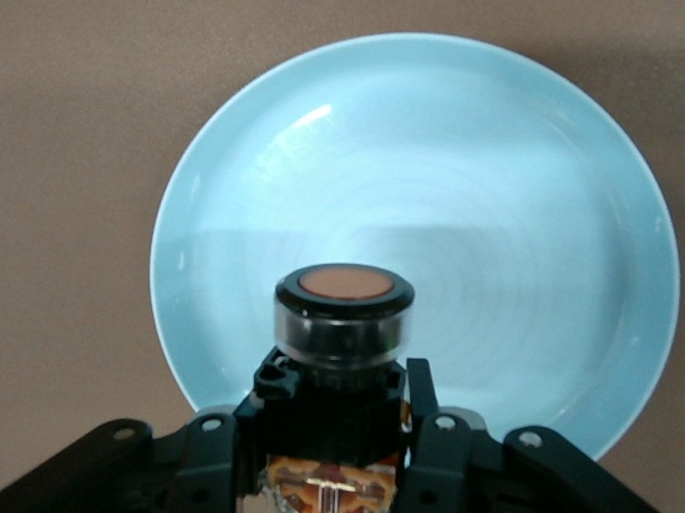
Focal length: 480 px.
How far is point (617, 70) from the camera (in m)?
0.162
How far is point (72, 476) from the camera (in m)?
0.096
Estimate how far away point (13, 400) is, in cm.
21.7
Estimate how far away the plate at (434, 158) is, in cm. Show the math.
Actual span ≈ 17.6 cm
Edge pixels: (162, 203), (677, 266)
Span in pixels = sqrt((677 - 162)^2 + (266 - 203)^2) = 519 px
Distance = focal length * actual span / span in pixels = 480 * 17.6 / 519 = 16.3 cm
